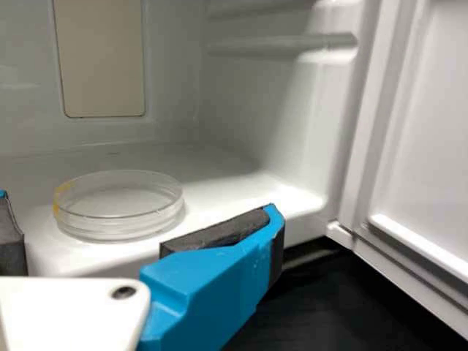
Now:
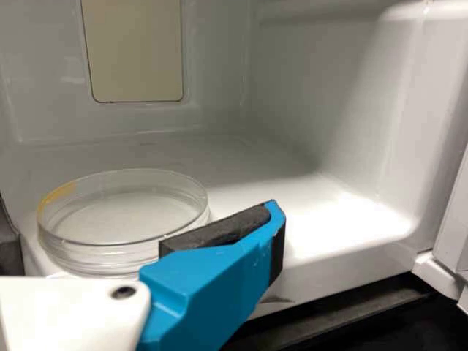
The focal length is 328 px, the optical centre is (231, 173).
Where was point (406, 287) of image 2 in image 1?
[322, 248]
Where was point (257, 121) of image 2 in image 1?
[209, 131]
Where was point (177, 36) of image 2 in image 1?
[139, 60]
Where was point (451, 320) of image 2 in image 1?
[355, 270]
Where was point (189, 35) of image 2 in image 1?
[150, 60]
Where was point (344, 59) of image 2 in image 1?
[275, 86]
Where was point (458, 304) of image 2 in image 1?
[354, 252]
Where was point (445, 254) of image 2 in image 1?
[345, 219]
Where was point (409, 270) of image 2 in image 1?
[324, 235]
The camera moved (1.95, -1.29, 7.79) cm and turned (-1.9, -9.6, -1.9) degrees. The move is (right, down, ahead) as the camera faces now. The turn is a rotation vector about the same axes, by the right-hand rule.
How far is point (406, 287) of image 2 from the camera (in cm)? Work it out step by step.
Same point in image 1: (322, 248)
Lens distortion: small
Corrected for the turn = (322, 248) rotated by (1.9, 9.6, 1.9) degrees = (381, 245)
Parallax in y = 245 − 287 = -42 px
Pixels from centre = 245 − 173 = 72 px
Depth = (focal length × move down − pixels from centre × move ahead) ÷ parallax = (328 × (-1.29) − 72 × 7.79) ÷ (-42) = (-423.12 − 560.88) ÷ (-42) = -984 ÷ (-42) = 23.4 cm
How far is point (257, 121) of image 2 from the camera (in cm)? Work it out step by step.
Same point in image 1: (209, 131)
Lens distortion: small
Corrected for the turn = (209, 131) rotated by (1.9, 9.6, 1.9) degrees = (266, 120)
Parallax in x = 266 − 257 = 9 px, too small to triangulate
Estimated depth ≈ 42.3 cm
